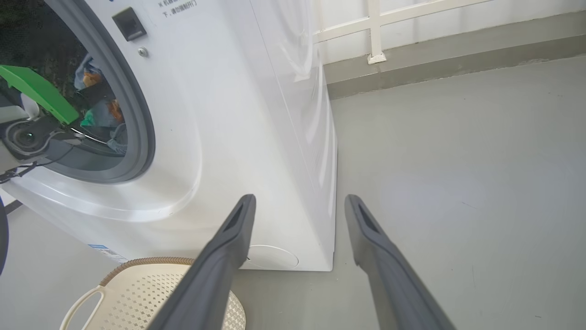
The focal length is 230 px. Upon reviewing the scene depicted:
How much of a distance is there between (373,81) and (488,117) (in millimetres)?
360

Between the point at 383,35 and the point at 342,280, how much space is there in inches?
34.69

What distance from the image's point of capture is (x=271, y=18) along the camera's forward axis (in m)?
0.22

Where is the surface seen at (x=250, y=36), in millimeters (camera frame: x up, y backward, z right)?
(99, -170, -33)

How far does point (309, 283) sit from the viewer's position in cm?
40.1

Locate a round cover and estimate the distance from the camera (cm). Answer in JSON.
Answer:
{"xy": [270, 256], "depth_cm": 37.3}

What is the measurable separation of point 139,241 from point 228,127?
363 mm

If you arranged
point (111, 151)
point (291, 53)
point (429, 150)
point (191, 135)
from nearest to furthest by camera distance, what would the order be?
point (191, 135)
point (291, 53)
point (111, 151)
point (429, 150)

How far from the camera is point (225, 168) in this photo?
0.794ft

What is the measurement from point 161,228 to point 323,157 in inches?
11.87

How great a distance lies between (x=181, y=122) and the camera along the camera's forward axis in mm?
226

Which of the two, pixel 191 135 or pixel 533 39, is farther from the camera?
pixel 533 39

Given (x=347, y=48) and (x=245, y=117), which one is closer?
(x=245, y=117)

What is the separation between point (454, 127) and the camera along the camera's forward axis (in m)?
0.58

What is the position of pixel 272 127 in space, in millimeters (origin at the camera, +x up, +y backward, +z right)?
(34, -201, -19)

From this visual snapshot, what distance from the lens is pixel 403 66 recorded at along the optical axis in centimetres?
76.5

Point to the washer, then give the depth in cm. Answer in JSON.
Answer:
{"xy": [238, 115], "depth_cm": 19.3}

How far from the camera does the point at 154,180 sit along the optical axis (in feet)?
1.02

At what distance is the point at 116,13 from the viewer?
0.17 m
